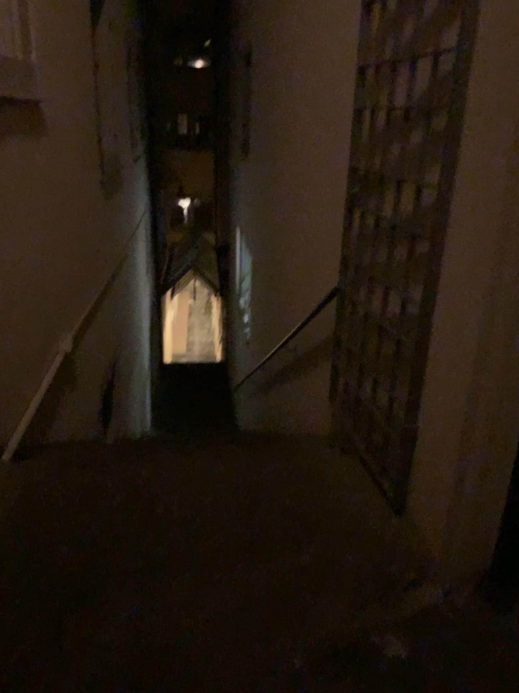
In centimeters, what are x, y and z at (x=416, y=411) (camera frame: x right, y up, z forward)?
(53, -24, 191)

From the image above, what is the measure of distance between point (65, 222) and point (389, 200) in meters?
2.62

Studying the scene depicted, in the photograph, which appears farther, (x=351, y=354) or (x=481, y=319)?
(x=351, y=354)

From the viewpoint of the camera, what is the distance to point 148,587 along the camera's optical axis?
1.78m

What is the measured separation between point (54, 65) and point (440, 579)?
3558 millimetres

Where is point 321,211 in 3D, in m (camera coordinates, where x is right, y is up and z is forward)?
(0.42, 0.84, 3.78)

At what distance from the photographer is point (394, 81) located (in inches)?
80.7

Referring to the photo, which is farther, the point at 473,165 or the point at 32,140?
the point at 32,140

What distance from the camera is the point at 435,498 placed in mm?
1795

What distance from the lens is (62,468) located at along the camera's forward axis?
7.72 ft

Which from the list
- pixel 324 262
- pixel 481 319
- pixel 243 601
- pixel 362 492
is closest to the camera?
pixel 481 319

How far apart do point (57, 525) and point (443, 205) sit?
1675 mm

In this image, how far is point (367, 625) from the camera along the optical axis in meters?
1.66

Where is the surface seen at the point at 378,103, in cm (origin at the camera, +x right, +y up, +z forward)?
(46, 90, 220)

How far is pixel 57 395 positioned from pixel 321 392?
1.80 meters

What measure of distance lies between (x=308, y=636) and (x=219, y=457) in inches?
37.6

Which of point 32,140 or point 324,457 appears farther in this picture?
point 32,140

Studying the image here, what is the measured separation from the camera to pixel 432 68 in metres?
1.75

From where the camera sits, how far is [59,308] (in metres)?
3.87

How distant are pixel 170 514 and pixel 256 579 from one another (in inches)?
17.5

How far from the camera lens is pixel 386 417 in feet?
7.21

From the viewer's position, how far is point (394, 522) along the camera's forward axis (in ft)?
6.85

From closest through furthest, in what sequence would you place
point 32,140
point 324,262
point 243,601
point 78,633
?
point 78,633
point 243,601
point 32,140
point 324,262
